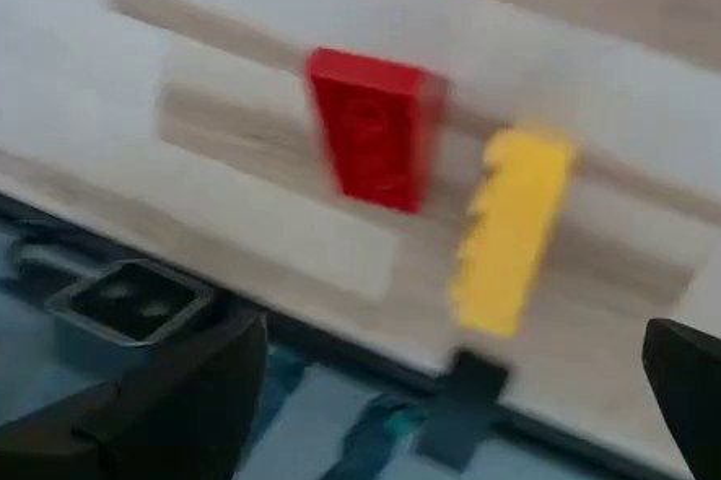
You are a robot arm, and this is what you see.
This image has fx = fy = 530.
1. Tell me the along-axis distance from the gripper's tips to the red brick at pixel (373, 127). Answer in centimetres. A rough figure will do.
6 centimetres.
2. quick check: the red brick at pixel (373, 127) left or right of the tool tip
Left.
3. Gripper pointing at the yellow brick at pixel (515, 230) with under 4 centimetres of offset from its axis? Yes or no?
Yes.
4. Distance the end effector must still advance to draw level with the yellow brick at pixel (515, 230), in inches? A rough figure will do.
2 inches.
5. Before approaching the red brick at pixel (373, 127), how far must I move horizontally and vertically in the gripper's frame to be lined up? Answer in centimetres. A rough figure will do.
2 centimetres to the left, then 3 centimetres up.
